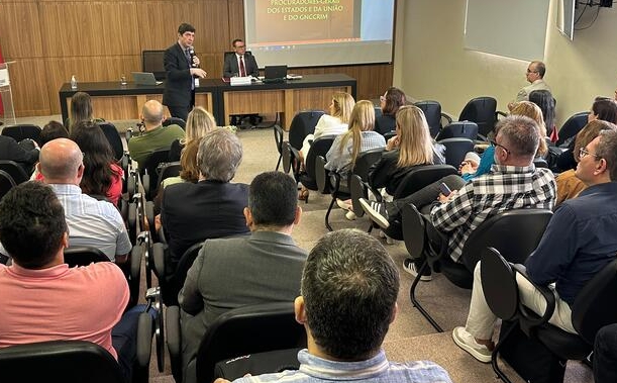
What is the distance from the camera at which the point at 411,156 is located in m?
3.82

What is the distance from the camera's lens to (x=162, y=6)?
956 centimetres

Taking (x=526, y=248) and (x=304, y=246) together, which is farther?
(x=304, y=246)

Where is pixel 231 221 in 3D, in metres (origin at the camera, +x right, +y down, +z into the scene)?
(-0.38, 0.15, 2.79)

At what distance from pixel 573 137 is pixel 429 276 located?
2.33 m

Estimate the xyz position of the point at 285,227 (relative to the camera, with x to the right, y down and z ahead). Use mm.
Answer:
(-85, 133, 2064)

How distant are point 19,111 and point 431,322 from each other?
853cm

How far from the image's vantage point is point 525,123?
2.82 meters

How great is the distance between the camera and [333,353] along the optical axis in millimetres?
1133

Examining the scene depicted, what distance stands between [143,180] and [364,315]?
12.0 feet

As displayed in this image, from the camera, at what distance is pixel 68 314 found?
6.11 feet

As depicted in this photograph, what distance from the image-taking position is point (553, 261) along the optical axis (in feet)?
7.71

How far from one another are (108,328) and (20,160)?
9.44 ft

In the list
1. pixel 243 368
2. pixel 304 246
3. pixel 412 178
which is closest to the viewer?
pixel 243 368

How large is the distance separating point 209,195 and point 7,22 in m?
8.10

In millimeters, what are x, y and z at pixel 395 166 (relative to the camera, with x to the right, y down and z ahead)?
(597, -174, 3890)

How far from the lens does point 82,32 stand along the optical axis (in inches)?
369

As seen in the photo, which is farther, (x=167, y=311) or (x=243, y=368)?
(x=167, y=311)

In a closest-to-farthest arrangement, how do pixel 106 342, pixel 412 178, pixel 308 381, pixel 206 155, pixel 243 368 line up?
1. pixel 308 381
2. pixel 243 368
3. pixel 106 342
4. pixel 206 155
5. pixel 412 178

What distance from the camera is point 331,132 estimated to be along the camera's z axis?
5153 millimetres

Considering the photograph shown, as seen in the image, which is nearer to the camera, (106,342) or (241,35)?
(106,342)

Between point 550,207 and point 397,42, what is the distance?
27.7 feet

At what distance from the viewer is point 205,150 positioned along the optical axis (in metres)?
2.80
